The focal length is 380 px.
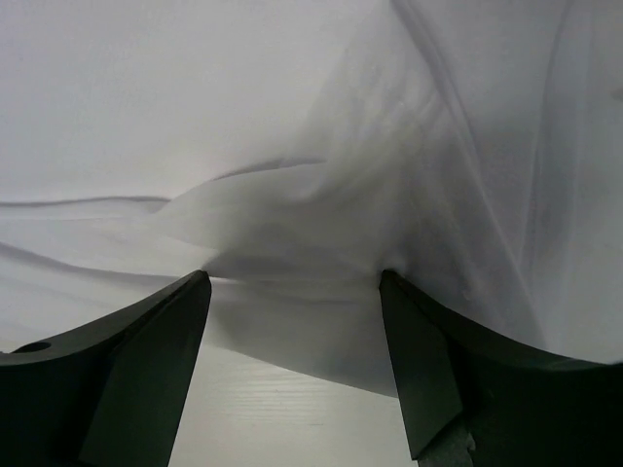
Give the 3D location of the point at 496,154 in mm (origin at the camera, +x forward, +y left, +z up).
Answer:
(111, -54, 25)

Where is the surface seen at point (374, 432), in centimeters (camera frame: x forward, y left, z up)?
(21.0, -3.5, -10.7)

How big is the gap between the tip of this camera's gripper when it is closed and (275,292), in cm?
1.9

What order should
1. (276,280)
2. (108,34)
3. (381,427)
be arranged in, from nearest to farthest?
1. (108,34)
2. (276,280)
3. (381,427)

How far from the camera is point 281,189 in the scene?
133mm

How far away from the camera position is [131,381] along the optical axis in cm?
8.6

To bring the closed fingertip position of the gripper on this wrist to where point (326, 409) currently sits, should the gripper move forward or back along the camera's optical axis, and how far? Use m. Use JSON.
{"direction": "forward", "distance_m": 0.059}

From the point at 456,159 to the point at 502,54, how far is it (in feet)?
0.10

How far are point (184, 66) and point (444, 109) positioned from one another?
8.2 centimetres

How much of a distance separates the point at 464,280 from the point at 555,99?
65mm

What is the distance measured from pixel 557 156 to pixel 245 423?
22.5 cm

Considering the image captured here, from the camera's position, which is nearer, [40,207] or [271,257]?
[271,257]

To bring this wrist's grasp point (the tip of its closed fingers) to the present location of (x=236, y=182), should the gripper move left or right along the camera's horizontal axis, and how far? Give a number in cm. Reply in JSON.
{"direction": "left", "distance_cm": 2.1}

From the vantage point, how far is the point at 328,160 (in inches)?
4.87

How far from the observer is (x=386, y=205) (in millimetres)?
128

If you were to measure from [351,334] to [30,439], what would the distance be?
12.5 centimetres

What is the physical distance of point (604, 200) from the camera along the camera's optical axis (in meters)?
0.11

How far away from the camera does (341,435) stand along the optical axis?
0.723 ft

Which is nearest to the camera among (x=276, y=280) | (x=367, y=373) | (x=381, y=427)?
(x=276, y=280)

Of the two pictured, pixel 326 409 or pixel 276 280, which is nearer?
pixel 276 280

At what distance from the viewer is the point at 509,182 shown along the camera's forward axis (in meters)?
0.12

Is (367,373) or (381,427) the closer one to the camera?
(367,373)

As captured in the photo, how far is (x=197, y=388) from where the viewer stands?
0.763 feet

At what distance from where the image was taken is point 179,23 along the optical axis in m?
0.11

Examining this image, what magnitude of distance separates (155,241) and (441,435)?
135 mm

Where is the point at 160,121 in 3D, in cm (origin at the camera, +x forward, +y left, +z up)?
(13.4, 5.4, 4.2)

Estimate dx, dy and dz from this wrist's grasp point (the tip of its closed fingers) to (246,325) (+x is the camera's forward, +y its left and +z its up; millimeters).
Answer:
(33, 25, -25)
